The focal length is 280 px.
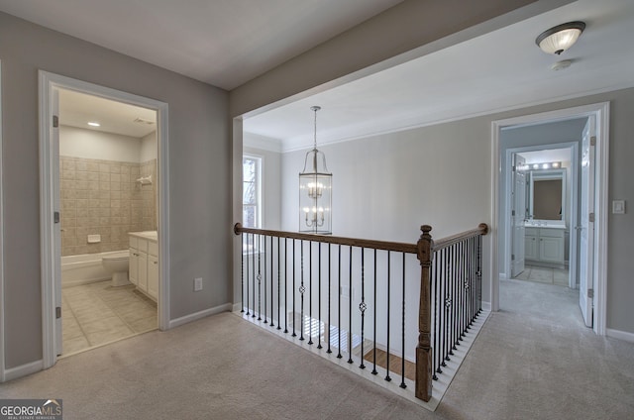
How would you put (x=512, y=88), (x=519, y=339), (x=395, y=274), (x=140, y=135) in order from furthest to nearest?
(x=140, y=135)
(x=395, y=274)
(x=512, y=88)
(x=519, y=339)

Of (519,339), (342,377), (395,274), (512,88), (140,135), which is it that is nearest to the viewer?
(342,377)

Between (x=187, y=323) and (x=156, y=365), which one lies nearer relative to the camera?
(x=156, y=365)

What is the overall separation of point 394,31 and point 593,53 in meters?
1.83

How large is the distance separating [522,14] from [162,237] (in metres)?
3.03

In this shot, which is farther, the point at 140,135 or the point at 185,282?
the point at 140,135

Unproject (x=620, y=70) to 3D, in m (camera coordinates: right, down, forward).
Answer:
(2.64, -1.21, 2.44)

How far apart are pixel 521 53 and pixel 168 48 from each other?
9.42 ft

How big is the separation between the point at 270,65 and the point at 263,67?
3.5 inches

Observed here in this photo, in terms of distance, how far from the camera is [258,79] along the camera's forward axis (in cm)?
275

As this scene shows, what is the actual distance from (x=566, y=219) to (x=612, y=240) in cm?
416

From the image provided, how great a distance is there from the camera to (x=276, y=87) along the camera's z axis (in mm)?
2549

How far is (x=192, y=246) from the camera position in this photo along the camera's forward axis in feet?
9.36

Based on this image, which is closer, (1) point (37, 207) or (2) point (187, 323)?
(1) point (37, 207)

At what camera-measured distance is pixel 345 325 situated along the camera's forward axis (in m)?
4.69

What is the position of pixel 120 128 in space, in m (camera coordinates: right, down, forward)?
(-3.25, -1.35, 4.62)

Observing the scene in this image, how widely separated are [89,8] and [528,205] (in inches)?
306

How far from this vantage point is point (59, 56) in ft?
6.79

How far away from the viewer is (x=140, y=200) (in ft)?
17.2

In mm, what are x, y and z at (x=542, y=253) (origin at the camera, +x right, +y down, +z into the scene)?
(4608, 881, 5727)

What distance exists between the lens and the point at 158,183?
261cm

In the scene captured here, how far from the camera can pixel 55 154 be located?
2104 mm

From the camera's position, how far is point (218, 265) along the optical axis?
10.1ft
